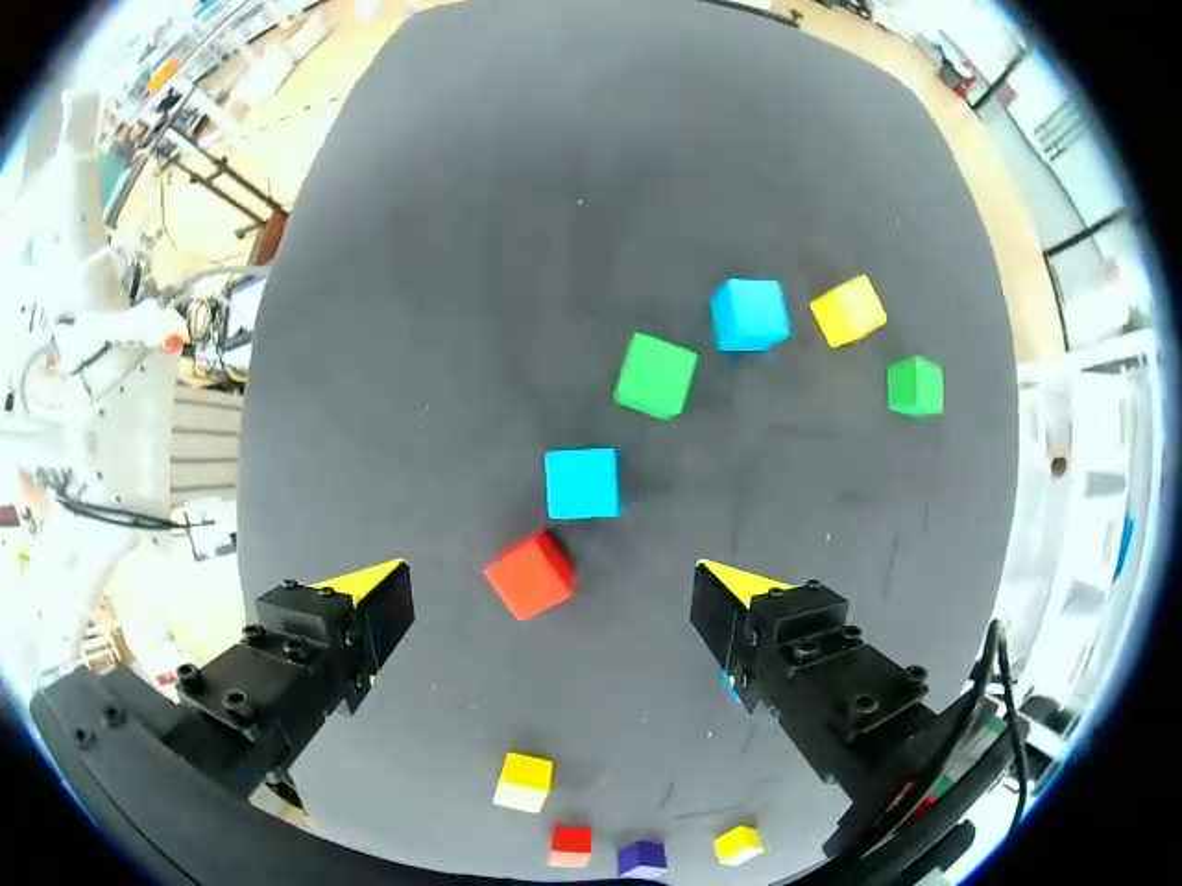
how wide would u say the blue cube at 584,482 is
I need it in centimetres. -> 3.1 centimetres.
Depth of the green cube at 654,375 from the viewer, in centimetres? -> 16.5 centimetres.
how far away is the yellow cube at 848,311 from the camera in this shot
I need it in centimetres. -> 16.3 centimetres.
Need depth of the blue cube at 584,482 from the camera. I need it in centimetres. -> 16.5 centimetres.
